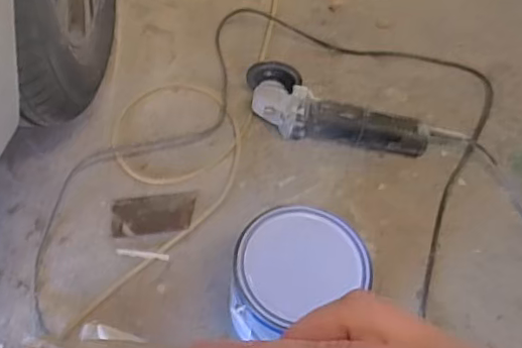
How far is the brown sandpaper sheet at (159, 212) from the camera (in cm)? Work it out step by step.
Edges: (112, 218), (194, 210)
Physical size ≈ 12.5 cm
Apparent size = sqrt((194 - 112)^2 + (218 - 210)^2) = 82 px
Focal length ≈ 590 px
Depth = focal length * physical size / apparent size = 590 * 12.5 / 82 = 89.9 cm
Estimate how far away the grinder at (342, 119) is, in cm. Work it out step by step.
Edges: (260, 61), (460, 139)
Physical size ≈ 34.1 cm
Apparent size = sqrt((460 - 260)^2 + (139 - 61)^2) = 215 px
Depth = focal length * physical size / apparent size = 590 * 34.1 / 215 = 93.6 cm
